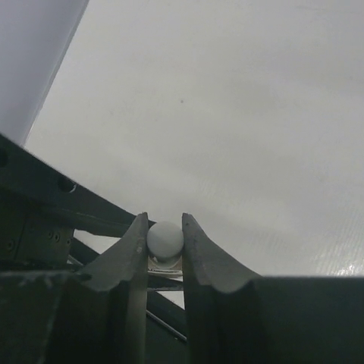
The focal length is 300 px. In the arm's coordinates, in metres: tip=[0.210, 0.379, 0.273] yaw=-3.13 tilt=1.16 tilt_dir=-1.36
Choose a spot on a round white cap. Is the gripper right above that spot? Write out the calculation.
Round white cap: at (165, 240)
Spot straight below the gripper: (251, 242)
Error right in the picture ≈ 0.012 m (measured parallel to the ground, though from here the point appears left of the landing spot)
Error up in the picture ≈ -0.011 m
Picture right, in the arm's axes = (cos(yaw), sin(yaw)) = (cos(-3.13), sin(-3.13)) = (-1.000, -0.012)
Picture up, in the arm's axes = (-sin(yaw), cos(yaw)) = (0.012, -1.000)
Move = error right * picture right + error up * picture up = 0.012 * (-1.000, -0.012) + (-0.011) * (0.012, -1.000) = (-0.012, 0.011) m
Target = tip + move = (0.210, 0.379) + (-0.012, 0.011) = (0.198, 0.390) m
Length of the move = sqrt((-0.012)^2 + 0.011^2) = 0.016 m
Lined up (within 0.02 m)? 0.016 < 0.02, so yes
